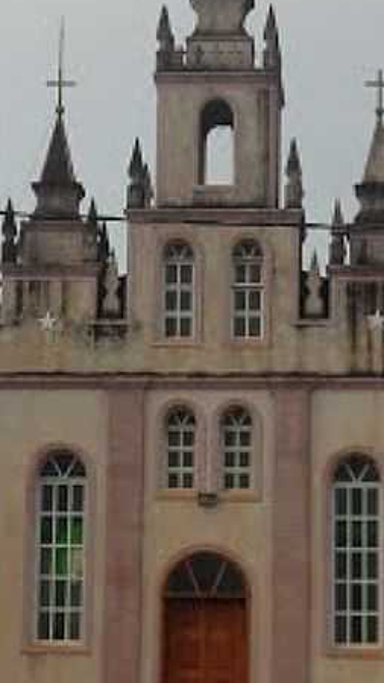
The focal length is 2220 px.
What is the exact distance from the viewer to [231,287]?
126 feet

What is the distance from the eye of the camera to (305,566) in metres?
36.9

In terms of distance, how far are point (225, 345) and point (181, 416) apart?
1428 mm

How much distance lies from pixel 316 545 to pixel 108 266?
240 inches

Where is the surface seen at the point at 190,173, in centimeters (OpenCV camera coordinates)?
(-3, -295, 3900)

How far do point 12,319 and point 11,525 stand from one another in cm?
354

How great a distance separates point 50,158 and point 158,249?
274cm

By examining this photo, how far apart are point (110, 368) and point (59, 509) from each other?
2527 millimetres

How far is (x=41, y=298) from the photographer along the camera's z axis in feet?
125

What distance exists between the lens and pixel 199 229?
38.4 m

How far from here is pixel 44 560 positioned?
123ft

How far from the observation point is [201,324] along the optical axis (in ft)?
125

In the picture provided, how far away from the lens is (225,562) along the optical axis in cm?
3731

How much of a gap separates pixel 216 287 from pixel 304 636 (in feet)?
20.1

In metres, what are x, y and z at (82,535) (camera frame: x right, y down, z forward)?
(-1.84, 3.25, 37.58)

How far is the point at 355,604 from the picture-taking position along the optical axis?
37055mm

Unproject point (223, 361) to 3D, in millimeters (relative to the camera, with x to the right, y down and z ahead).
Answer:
(542, 348, 37870)

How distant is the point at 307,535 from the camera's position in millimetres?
37033
